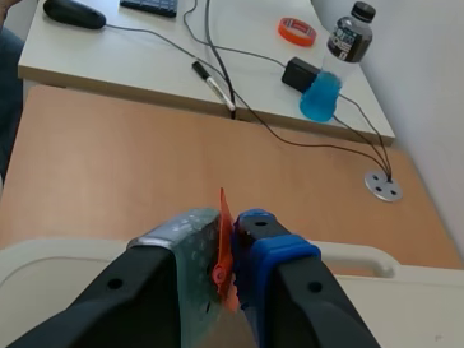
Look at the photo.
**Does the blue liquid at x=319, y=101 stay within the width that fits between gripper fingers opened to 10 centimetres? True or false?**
true

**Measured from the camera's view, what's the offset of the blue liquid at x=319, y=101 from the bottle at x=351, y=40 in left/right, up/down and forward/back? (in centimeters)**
left 4.5, down 7.9, forward 10.0

